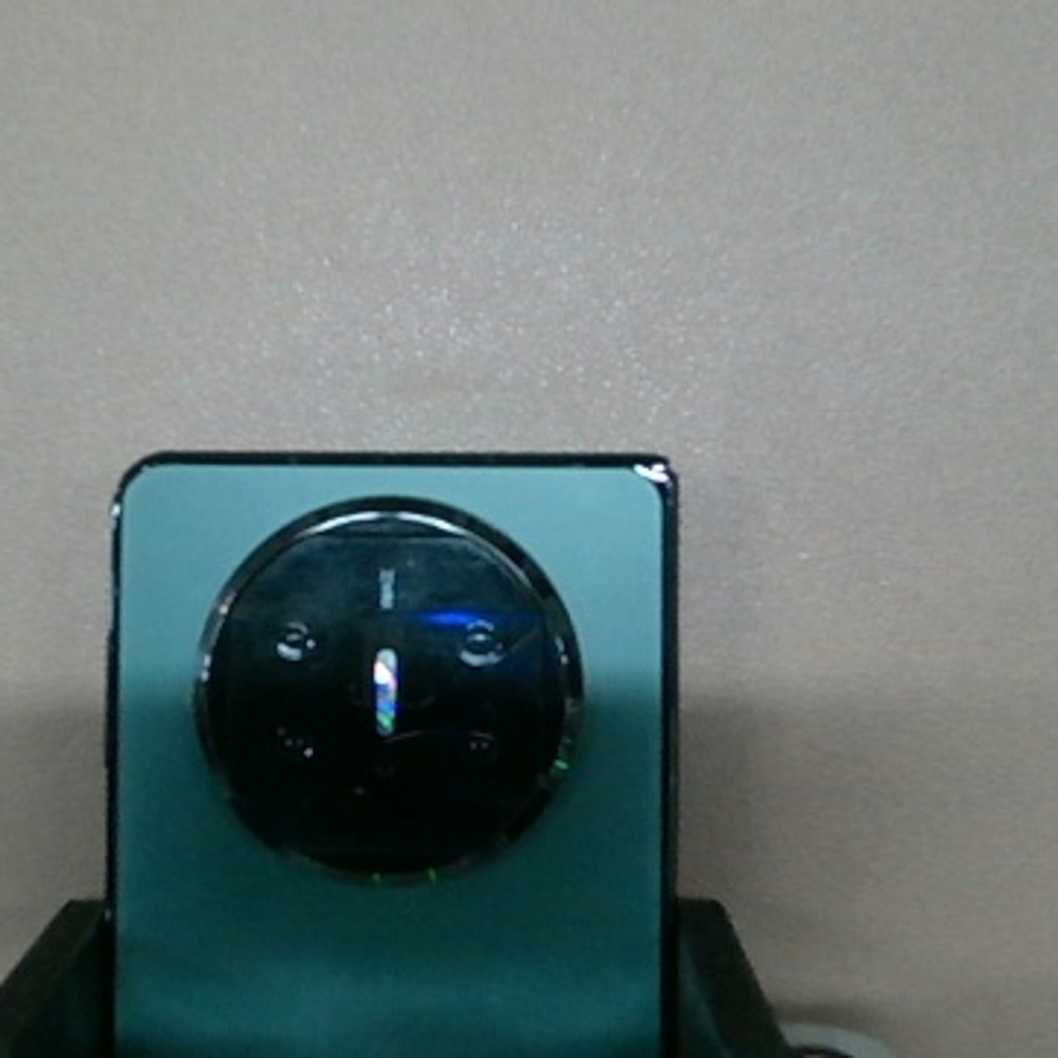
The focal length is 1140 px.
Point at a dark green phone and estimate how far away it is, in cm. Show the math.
Location: (390, 667)
Opposite edges: (112, 830), (670, 830)
Span in the image = 670 - 112 = 558 px
Physical span ≈ 6.6 cm
Depth = focal length * physical span / span in the image = 1140 * 6.6 / 558 = 13.5 cm
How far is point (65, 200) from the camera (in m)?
0.151
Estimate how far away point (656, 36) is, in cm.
15.0
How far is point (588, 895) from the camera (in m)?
0.133
